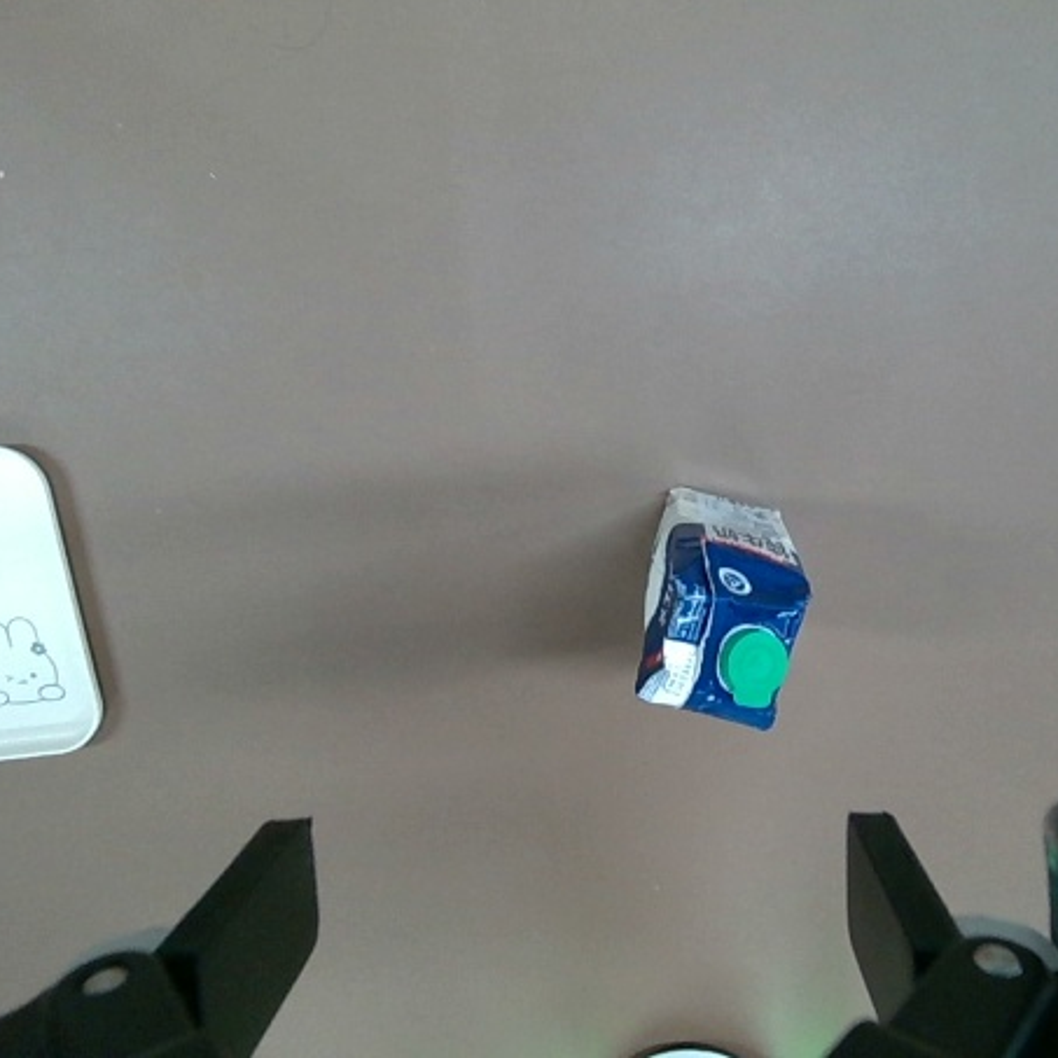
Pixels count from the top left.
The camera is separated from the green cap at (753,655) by 41 cm.
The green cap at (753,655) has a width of 3 cm.
